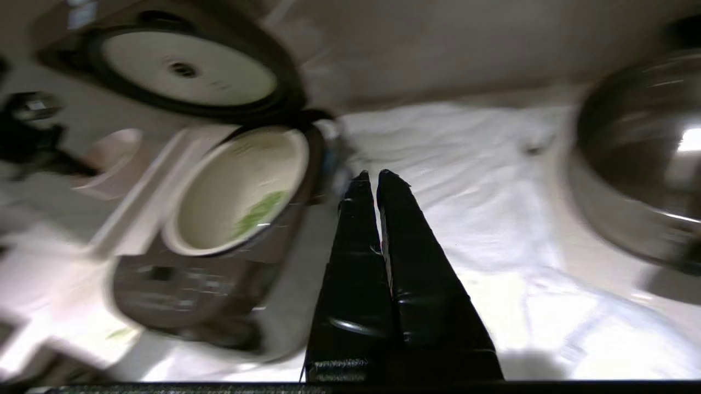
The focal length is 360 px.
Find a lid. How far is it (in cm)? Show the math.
Position in the image: (234, 96)
Opposite edges: (102, 82), (293, 64)
Apparent span = √((293 - 102)² + (82 - 64)²) = 192 px
Real span ≈ 25.5 cm
Distance = focal length × real span / apparent span = 360 × 25.5 / 192 = 47.8 cm
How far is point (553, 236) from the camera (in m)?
0.432
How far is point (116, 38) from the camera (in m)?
0.409
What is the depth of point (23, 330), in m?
0.755
